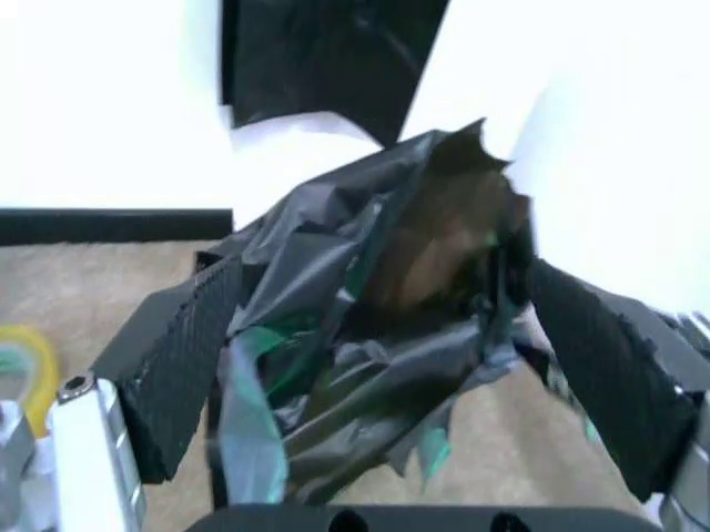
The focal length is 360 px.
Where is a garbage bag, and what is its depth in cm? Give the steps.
Location: (348, 58)
Opposite edges: (221, 72), (421, 72)
Apparent size = 421 − 221 = 200 px
True size ≈ 28.4 cm
Distance = focal length × true size / apparent size = 360 × 28.4 / 200 = 51.1 cm
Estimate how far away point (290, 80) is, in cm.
50.2
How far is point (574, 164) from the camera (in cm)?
70.7
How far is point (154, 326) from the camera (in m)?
0.082
